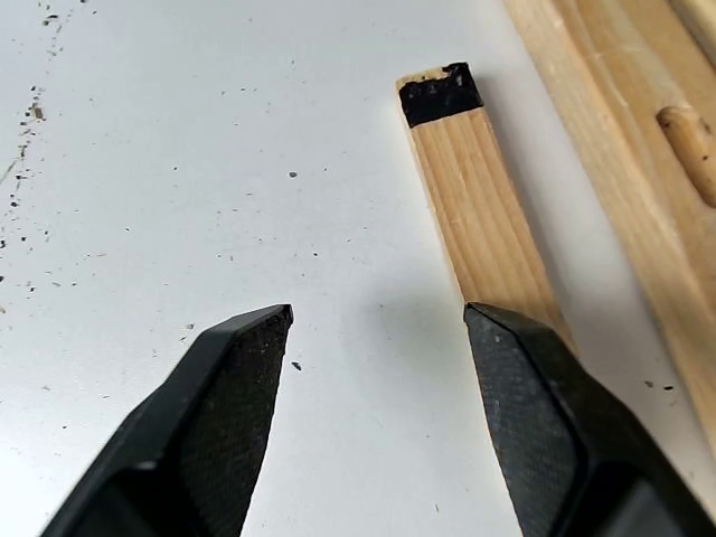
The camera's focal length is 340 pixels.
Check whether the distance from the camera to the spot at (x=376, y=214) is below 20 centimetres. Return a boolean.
true
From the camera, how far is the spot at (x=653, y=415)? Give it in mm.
107 millimetres
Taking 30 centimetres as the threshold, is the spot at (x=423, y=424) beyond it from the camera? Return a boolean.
false
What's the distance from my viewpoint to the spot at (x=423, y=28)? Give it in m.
0.151 metres
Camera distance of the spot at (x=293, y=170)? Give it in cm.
14.0 centimetres
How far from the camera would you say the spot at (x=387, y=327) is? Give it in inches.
4.8 inches
